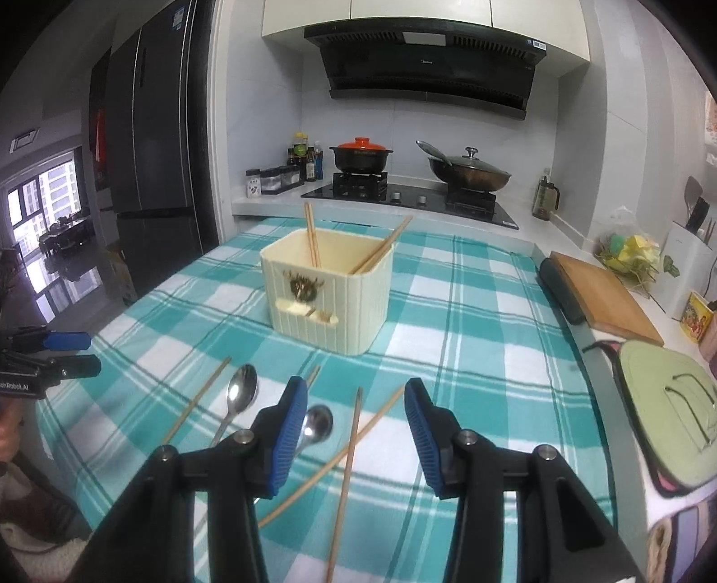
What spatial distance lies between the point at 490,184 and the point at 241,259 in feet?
2.66

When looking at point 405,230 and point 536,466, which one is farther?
point 405,230

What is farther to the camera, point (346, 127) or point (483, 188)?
point (346, 127)

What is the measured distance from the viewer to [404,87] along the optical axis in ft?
3.10

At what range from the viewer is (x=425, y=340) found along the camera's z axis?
0.40 m

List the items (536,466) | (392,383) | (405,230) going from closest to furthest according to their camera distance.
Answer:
(536,466) → (392,383) → (405,230)

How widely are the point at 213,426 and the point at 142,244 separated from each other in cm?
135.2

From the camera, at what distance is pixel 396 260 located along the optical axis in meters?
0.62

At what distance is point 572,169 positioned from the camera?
2.488 ft

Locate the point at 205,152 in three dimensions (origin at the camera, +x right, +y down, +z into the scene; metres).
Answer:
(-0.517, -0.483, 0.756)

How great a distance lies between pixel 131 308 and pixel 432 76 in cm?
124.7

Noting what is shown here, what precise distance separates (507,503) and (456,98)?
1293 millimetres

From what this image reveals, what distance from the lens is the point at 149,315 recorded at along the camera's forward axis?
1.357ft

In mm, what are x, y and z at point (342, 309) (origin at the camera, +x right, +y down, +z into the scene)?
(-19, 21, 324)

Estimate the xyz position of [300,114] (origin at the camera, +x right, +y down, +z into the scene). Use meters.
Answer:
(-0.286, -0.907, 1.181)

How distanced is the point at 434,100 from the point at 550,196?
639mm

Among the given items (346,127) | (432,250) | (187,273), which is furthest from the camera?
(346,127)

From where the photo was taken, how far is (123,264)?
4.440ft

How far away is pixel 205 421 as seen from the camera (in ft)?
0.84

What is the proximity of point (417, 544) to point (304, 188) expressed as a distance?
1156mm

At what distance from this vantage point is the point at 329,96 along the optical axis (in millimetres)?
1117

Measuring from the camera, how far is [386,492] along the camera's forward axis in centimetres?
20.6

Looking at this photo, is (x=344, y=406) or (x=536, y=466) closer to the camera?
(x=536, y=466)
